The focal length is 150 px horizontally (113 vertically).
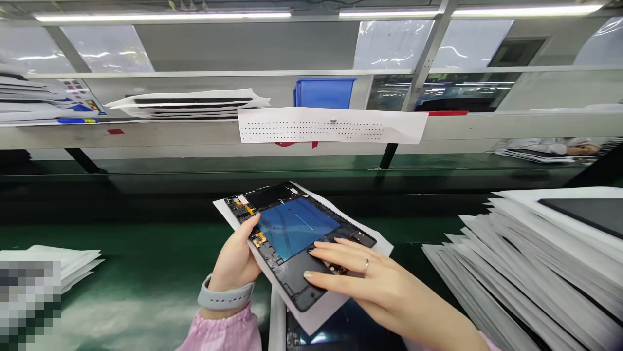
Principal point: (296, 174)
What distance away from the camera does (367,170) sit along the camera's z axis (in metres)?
1.106

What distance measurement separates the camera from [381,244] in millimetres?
246

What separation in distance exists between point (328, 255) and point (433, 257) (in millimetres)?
402

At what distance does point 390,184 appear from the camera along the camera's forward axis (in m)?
1.096

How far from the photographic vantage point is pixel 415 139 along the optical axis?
0.249m

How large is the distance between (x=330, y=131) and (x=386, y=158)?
92.8 cm

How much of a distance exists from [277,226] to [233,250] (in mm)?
74

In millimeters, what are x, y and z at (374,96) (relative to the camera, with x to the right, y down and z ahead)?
(1528, -2036, 2979)

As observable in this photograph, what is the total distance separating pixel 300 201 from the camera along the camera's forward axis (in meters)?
0.315

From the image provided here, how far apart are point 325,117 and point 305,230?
0.787 feet

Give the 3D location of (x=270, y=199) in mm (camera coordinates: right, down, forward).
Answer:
(-54, 69, 308)

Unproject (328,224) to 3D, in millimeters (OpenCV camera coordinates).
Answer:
(56, 115, 261)

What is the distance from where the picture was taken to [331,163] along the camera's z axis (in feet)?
3.848

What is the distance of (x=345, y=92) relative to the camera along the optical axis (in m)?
0.541

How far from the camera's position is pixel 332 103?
0.567 meters

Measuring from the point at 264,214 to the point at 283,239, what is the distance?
0.069 meters

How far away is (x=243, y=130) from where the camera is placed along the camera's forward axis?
0.756ft

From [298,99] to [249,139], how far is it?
0.442m
